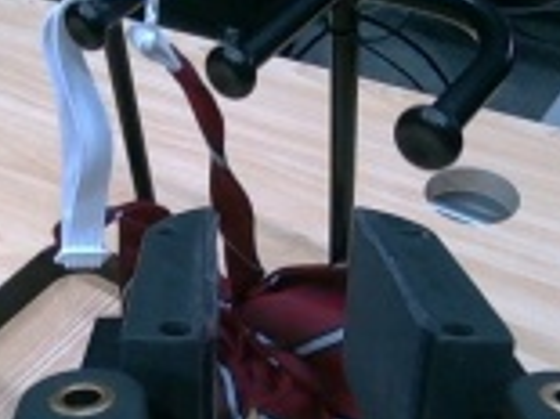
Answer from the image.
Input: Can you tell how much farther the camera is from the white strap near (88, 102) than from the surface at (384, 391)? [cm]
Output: 12.1 centimeters
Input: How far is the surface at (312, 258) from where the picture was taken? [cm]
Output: 39.7 centimeters
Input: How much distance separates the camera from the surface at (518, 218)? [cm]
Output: 41.9 centimeters
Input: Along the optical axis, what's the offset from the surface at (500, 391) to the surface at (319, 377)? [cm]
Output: 20.0 centimeters
